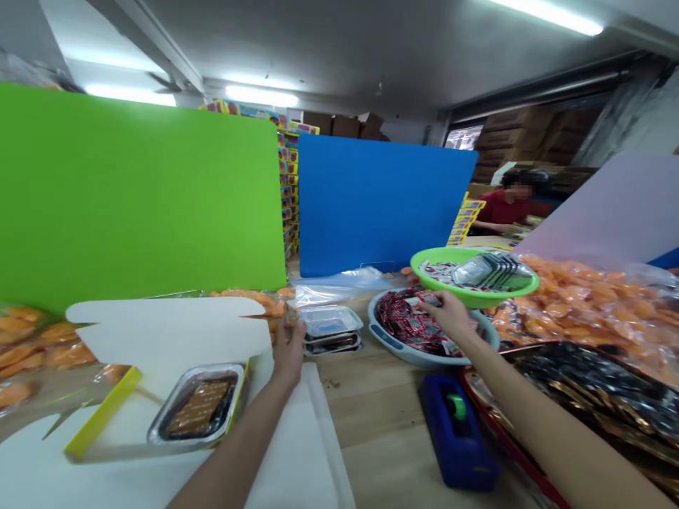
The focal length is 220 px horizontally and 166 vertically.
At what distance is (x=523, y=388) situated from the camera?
273 mm

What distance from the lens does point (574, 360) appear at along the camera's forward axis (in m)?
0.49

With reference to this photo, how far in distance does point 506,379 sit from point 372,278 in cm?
58.7

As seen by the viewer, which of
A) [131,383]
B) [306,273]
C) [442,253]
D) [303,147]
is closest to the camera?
[131,383]

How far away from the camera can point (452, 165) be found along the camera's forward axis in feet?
2.36

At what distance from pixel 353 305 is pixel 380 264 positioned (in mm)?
274

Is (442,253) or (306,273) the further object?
(306,273)

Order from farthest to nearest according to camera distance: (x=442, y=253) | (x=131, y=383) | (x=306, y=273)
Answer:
(x=306, y=273) > (x=442, y=253) > (x=131, y=383)

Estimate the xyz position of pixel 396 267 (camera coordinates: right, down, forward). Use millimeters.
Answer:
(241, 73, 942)

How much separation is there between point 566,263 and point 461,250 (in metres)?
0.34

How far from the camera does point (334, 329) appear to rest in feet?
1.60

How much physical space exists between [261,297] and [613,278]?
1.11 metres

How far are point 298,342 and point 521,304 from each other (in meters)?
0.68

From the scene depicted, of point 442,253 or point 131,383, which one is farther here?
point 442,253

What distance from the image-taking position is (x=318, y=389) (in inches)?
16.38

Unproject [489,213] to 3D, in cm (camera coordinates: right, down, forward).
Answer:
(125.7, -44.7, 187.4)

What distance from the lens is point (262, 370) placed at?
41.3 cm

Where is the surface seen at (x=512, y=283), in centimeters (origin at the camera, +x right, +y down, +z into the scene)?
(43.3, 9.9, 55.8)

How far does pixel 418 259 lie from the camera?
71.3 cm

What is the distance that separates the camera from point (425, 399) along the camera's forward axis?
404mm

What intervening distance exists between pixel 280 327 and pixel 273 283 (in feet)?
0.97

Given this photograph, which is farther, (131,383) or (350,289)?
(350,289)

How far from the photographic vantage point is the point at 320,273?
0.84m
